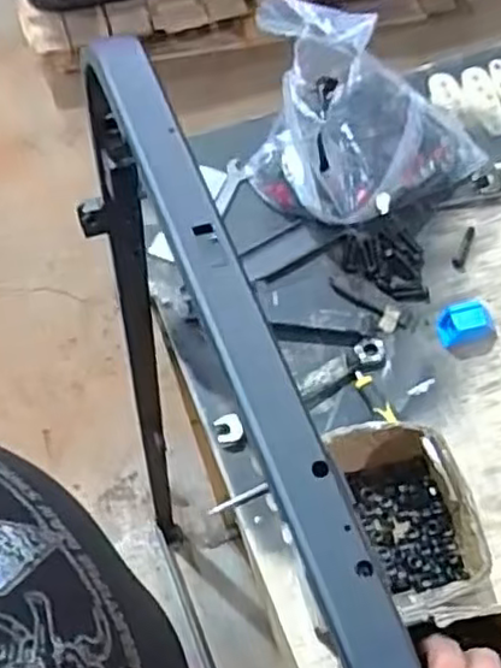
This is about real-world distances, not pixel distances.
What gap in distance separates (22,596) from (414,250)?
59.4 centimetres

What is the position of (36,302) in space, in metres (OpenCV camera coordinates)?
(-0.449, -0.058, 1.697)

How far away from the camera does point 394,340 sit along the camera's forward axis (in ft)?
2.47

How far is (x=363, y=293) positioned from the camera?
0.77 metres

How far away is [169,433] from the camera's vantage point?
156.3 cm

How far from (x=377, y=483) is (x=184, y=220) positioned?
0.34 metres

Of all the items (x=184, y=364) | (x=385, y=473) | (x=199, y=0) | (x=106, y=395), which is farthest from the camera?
(x=199, y=0)

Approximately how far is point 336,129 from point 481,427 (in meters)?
0.32

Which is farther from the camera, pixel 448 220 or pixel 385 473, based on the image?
pixel 448 220

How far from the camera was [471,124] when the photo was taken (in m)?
0.88

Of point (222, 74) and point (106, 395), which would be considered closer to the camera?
point (106, 395)

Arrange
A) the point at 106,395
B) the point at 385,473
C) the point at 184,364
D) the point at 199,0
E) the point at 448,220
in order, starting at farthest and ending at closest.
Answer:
1. the point at 199,0
2. the point at 106,395
3. the point at 448,220
4. the point at 184,364
5. the point at 385,473

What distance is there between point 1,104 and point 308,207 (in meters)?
1.40

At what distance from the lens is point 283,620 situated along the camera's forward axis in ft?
2.04

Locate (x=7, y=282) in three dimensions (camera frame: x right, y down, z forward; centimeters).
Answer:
(-55.1, -10.9, 184.8)

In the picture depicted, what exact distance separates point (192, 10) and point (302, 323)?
145.7 cm

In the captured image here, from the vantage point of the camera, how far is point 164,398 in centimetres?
156.4

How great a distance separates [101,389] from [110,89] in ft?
3.73

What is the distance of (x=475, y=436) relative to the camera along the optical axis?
702mm

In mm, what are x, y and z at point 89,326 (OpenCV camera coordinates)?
(-325, -8, 1621)

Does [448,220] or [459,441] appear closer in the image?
[459,441]

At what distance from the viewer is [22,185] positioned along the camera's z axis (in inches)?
76.36

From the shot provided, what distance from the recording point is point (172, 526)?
1393mm
